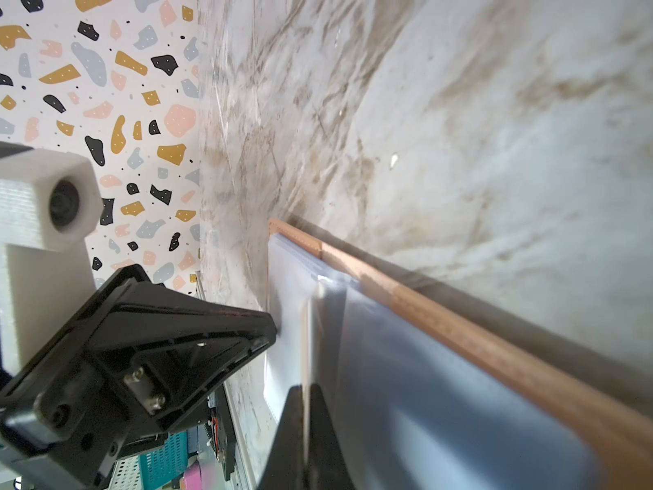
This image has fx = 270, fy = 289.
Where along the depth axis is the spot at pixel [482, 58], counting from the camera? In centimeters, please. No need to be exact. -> It's about 6 centimeters away.
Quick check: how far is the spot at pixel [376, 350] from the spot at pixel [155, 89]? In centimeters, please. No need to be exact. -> Roughly 61 centimeters in a straight line.
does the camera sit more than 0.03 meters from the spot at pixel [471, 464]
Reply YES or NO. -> YES.
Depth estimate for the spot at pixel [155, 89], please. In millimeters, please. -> Roughly 494 millimeters from the viewpoint.
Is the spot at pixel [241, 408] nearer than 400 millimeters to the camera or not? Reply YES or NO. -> YES.
